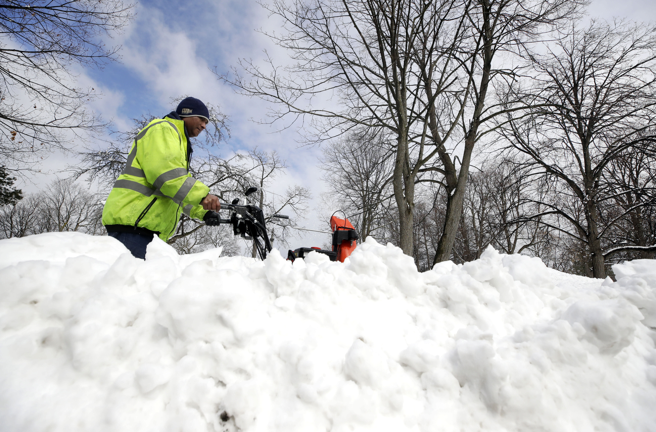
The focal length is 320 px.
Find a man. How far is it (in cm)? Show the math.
Pixel: (160, 181)
Edge pixels: (130, 251), (195, 98)
Apparent size = √((195 - 130)² + (251 - 98)²) = 166 px
Real size ≈ 97.8 cm
Distance = focal length × real size / apparent size = 320 × 97.8 / 166 = 188.5 cm
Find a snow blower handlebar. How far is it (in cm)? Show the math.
Pixel: (250, 224)
Edge pixels: (222, 202), (271, 247)
Apparent size = √((271 - 222)² + (247 - 202)²) = 67 px
Real size ≈ 47.9 cm
Distance = focal length × real size / apparent size = 320 × 47.9 / 67 = 228.8 cm
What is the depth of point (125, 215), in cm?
188.3
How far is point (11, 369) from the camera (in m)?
0.951
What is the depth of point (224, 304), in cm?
110.5
